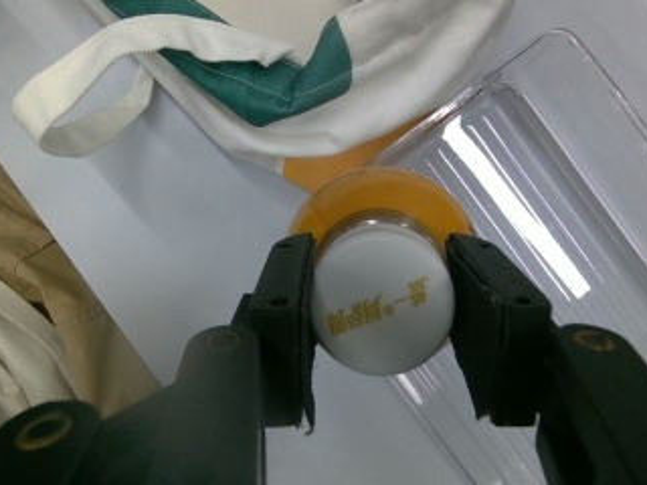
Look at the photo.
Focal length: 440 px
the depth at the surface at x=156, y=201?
300 mm
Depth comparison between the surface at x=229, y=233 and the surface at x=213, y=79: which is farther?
The surface at x=229, y=233
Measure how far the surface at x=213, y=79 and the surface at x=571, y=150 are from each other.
207 mm
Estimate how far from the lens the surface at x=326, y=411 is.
296 mm
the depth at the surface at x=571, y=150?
257 mm
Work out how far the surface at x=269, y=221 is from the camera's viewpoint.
290 mm
